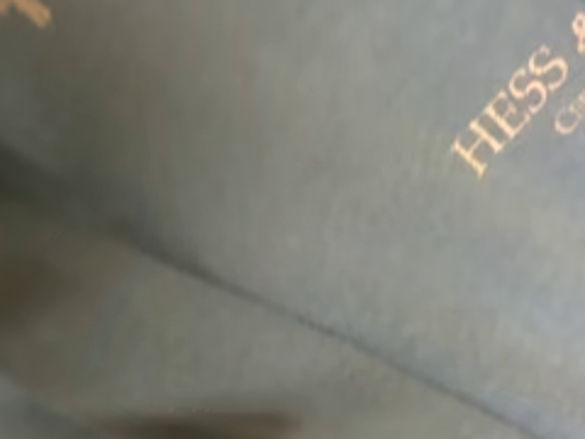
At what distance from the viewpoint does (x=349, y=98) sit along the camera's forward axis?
0.12m

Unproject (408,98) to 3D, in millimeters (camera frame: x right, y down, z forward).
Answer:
(17, -19, 128)

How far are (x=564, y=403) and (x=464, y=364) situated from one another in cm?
2.0

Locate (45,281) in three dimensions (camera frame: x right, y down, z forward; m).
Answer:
(-0.037, 0.009, 0.114)

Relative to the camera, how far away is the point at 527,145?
5.35 inches

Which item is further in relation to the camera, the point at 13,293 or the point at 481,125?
the point at 481,125

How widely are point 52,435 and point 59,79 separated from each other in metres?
0.05

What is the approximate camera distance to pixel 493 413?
142 mm

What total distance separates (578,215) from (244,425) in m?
0.07

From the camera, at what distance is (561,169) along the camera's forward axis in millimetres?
139

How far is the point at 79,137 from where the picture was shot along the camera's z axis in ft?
0.37

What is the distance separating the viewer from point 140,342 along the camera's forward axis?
0.12 m

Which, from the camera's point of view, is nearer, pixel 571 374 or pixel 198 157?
pixel 198 157

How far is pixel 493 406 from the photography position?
0.14 meters

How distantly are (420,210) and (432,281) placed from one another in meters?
0.01

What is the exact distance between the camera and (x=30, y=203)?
0.11 meters

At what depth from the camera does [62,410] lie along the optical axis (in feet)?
0.39

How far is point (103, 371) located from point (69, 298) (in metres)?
0.01

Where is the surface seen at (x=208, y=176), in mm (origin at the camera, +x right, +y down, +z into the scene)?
(-13, -6, 119)

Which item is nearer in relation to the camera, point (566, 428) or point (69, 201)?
point (69, 201)

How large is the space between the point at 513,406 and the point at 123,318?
6.9 centimetres
